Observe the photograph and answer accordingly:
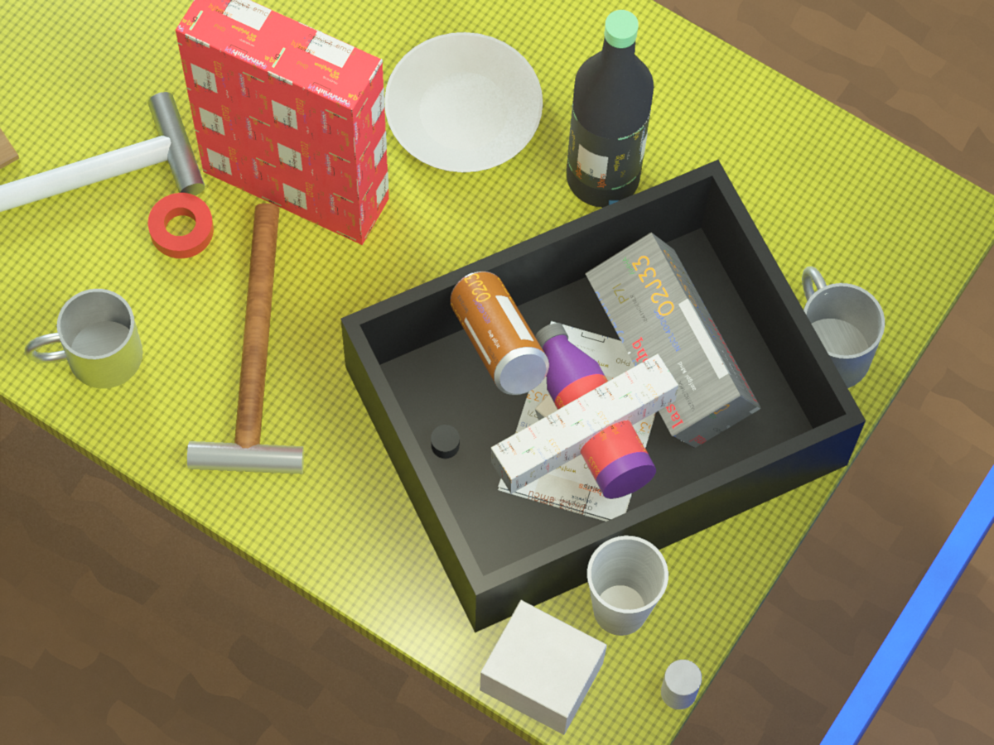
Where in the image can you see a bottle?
(612, 444)

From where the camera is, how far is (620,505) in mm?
2440

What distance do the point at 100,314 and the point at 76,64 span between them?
0.969ft

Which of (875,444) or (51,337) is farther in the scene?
(875,444)

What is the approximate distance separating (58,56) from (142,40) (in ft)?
0.29

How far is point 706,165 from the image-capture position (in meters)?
2.46

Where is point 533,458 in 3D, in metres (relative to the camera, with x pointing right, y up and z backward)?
(0.033, -0.079, -2.346)

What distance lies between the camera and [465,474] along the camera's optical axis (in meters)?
2.46

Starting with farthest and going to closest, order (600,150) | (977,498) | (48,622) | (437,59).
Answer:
(48,622)
(437,59)
(600,150)
(977,498)

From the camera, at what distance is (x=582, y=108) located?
94.99 inches

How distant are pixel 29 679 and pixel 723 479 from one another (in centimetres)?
133.5

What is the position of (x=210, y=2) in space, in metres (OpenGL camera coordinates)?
(-0.262, 0.339, -2.329)

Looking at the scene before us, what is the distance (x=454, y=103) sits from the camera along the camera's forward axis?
2614mm

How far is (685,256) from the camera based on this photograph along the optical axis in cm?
255.4

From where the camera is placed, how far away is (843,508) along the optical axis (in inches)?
136.02

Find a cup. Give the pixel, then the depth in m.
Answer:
[625,583], 2.413 m

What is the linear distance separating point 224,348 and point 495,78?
15.86 inches

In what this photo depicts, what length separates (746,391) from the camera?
7.986 feet

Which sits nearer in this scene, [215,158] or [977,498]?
[977,498]
